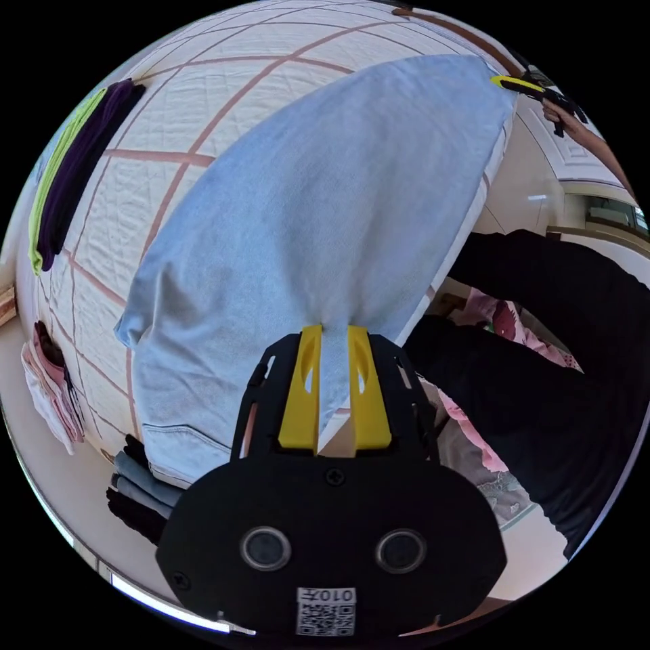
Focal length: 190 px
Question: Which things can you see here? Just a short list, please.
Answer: Light blue garment, quilted bedding, folded clothes, two grippers, person's arm and dark-clothed legs, pink cloth

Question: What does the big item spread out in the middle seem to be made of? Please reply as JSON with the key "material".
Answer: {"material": "denim-like fabric"}

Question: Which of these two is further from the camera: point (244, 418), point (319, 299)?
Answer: point (319, 299)

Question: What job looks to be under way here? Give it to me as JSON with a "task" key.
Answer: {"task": "spreading out or folding laundry on a bed"}

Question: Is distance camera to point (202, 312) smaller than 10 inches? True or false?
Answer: True.

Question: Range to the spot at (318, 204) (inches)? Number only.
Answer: 5.7

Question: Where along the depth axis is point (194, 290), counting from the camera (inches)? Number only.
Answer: 5.9

